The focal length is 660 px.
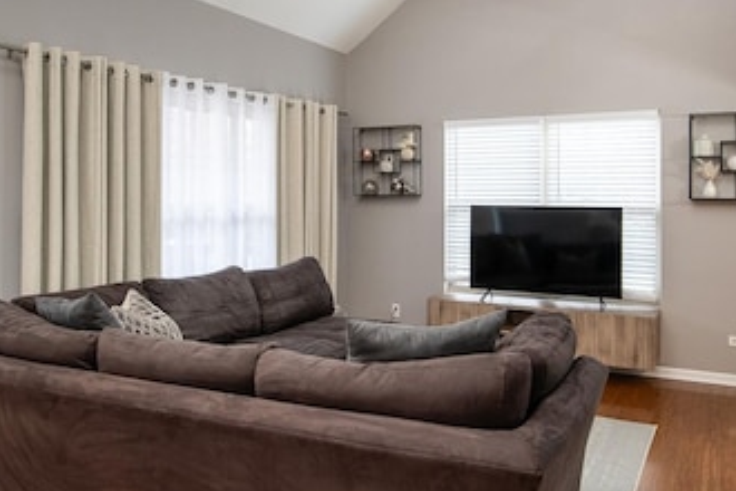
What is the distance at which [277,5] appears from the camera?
5.60m

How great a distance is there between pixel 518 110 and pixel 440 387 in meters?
4.30

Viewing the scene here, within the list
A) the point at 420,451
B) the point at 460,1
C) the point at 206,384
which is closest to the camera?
the point at 420,451

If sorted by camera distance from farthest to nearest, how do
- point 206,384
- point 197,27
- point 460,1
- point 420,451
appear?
1. point 460,1
2. point 197,27
3. point 206,384
4. point 420,451

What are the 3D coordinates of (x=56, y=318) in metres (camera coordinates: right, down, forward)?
(-1.50, 0.34, 3.34)

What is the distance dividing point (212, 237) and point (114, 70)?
1.54 meters

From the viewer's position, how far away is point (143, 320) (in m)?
3.60

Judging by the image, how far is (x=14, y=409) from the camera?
2846 mm

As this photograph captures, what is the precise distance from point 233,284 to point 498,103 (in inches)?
117

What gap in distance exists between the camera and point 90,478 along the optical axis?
2766 mm

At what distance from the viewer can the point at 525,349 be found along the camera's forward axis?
2337mm

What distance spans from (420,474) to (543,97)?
177 inches

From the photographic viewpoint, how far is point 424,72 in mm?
6387

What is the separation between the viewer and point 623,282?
219 inches

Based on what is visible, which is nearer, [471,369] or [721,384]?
[471,369]

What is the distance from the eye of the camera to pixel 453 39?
243 inches

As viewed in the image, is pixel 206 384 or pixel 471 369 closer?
pixel 471 369

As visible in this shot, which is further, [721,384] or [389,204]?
[389,204]

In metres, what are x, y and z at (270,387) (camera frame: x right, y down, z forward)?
(-0.33, 0.49, 2.39)

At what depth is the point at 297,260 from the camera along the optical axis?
5904mm

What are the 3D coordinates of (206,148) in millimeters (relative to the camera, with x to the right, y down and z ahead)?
(-1265, -781, 5242)

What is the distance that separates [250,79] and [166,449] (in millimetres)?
3848

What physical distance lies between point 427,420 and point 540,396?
443mm
